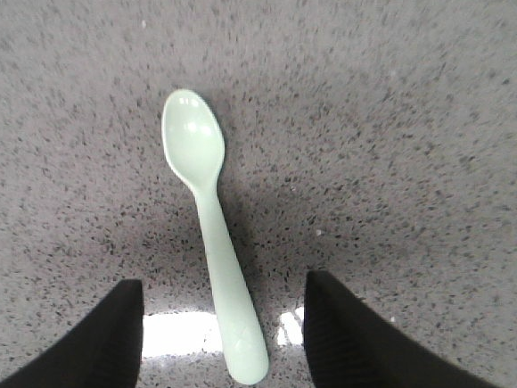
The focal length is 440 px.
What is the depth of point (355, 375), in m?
0.085
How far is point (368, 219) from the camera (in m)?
0.230
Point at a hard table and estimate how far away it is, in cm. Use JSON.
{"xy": [392, 131], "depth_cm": 23.5}
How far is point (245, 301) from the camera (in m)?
0.224
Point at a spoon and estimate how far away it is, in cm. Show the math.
Pixel: (216, 243)
Opposite edges: (182, 89), (242, 384)
Size in pixels = √((242 - 182)² + (384 - 89)²) = 301 px
Physical size ≈ 15.6 cm
Depth = focal length · physical size / size in pixels = 440 · 15.6 / 301 = 22.8 cm
